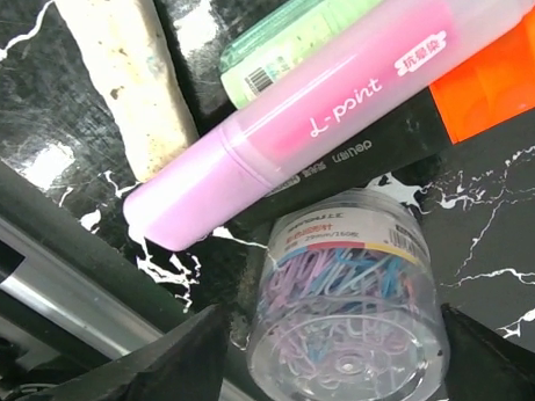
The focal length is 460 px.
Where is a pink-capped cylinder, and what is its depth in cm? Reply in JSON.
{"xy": [440, 17], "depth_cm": 10.0}
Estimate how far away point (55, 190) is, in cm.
15.6
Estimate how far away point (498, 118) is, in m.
0.124
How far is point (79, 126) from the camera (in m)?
0.142
